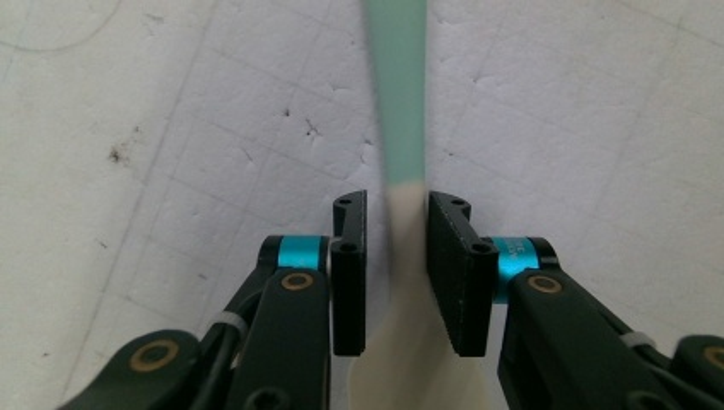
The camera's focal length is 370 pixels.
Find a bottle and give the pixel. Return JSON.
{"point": null}
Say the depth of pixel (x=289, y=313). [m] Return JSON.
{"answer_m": 0.060}
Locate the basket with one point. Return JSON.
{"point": null}
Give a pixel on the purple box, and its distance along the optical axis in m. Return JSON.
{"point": null, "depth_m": null}
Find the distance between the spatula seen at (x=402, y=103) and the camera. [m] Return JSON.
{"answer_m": 0.108}
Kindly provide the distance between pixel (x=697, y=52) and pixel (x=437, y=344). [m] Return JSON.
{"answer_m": 0.112}
